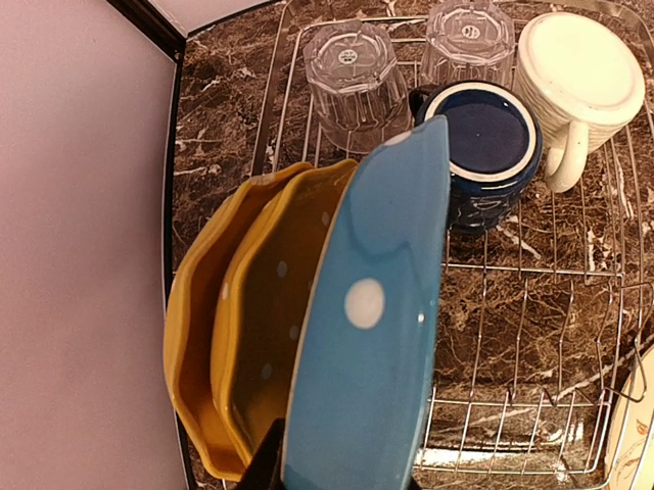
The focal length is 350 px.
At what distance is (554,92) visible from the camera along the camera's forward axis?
176 millimetres

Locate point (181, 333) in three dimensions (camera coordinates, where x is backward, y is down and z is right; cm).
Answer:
(-12.7, 3.4, -5.3)

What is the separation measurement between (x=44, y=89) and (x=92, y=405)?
1.075ft

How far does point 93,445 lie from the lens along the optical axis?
263 mm

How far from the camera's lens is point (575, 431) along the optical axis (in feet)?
0.735

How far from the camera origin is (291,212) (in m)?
0.161

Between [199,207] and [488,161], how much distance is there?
11.63 inches

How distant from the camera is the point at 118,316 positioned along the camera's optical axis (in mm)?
340

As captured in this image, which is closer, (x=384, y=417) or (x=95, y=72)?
(x=384, y=417)

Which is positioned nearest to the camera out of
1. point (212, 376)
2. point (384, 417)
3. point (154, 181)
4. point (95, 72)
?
point (384, 417)

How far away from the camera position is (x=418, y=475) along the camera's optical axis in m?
0.260

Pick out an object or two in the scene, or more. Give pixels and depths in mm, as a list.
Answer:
- blue plate (368, 337): 56 mm
- dish rack (531, 337): 254 mm

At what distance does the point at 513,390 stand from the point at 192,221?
36.1cm

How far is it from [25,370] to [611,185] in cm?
55.8

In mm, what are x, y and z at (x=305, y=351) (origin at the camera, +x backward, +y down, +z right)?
(-62, 19, -2)

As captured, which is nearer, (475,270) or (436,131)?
(436,131)

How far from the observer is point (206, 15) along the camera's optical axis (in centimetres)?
43.1

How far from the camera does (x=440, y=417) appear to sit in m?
0.265
